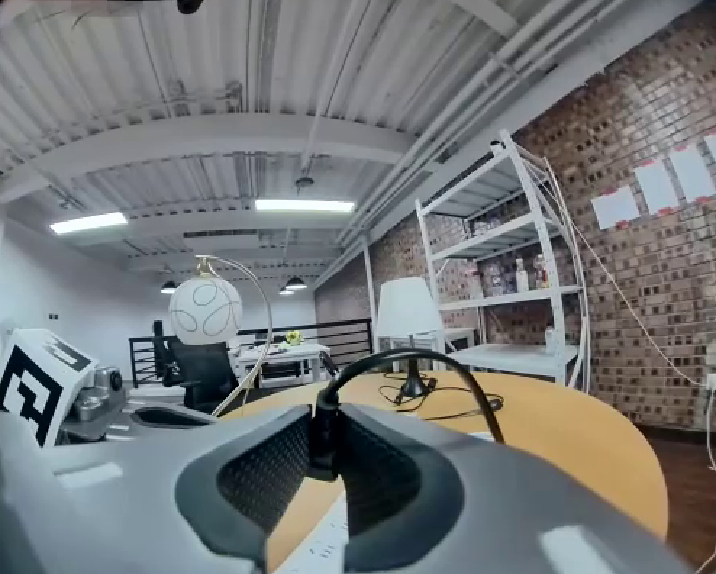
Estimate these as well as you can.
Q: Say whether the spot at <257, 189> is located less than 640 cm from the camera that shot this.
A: yep
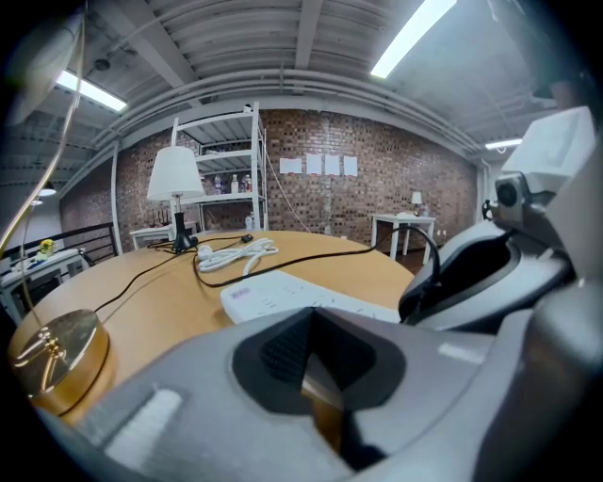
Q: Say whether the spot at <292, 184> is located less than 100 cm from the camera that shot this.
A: nope
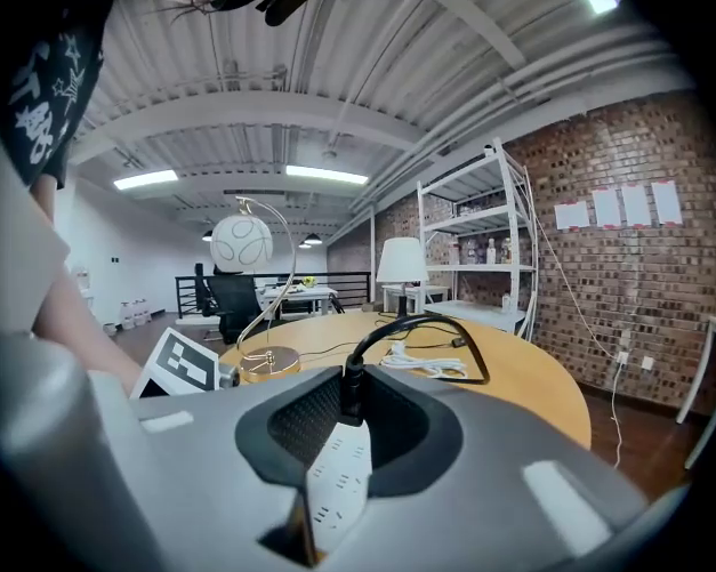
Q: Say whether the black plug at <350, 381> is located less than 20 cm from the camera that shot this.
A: yep
